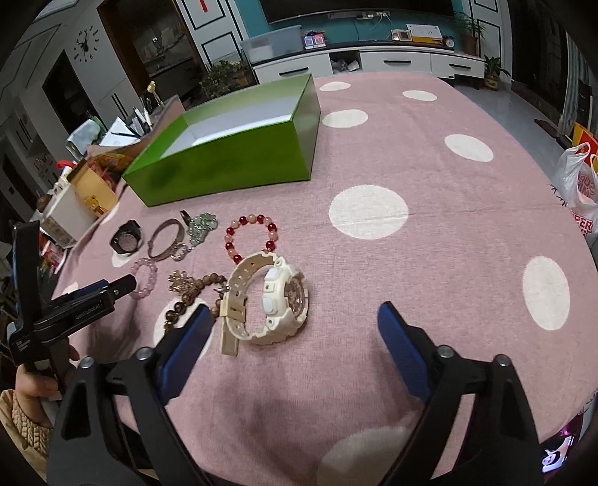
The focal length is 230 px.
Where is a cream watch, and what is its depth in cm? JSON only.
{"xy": [285, 296], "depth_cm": 13.2}
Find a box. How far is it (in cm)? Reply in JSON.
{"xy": [250, 137], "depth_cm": 20.5}
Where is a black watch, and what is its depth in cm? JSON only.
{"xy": [125, 242], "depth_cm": 24.7}
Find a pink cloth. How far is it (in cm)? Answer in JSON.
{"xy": [258, 417], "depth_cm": 11.9}
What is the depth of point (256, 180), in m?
0.251
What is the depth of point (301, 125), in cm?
21.3
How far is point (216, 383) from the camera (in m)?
0.140
